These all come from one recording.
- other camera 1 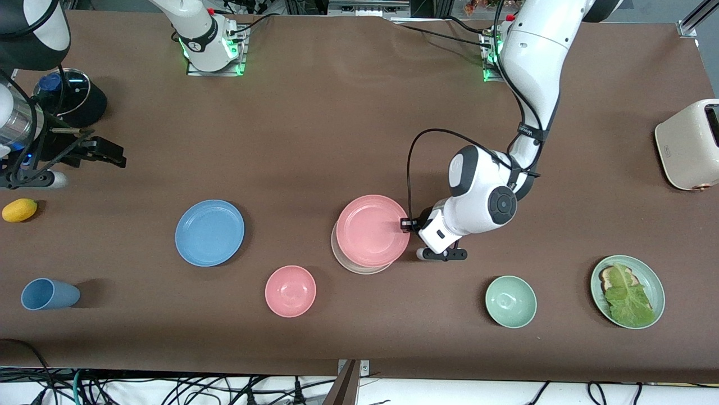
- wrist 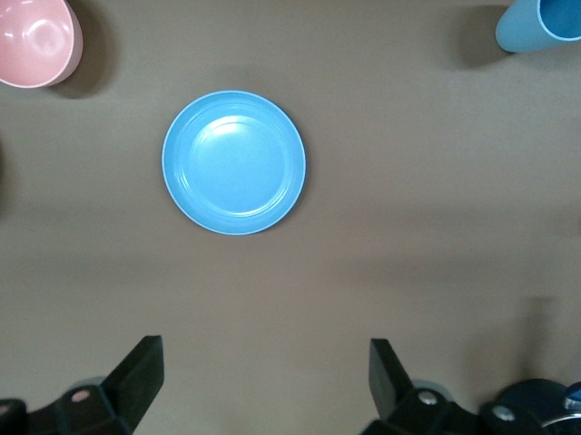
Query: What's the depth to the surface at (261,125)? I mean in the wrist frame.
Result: about 48.9 cm
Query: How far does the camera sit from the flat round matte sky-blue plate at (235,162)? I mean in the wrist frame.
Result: about 50.2 cm
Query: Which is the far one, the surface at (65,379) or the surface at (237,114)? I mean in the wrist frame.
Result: the surface at (65,379)
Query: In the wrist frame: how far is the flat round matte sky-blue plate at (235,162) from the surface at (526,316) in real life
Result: about 51.4 cm
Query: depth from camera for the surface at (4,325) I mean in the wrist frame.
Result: about 57.5 cm
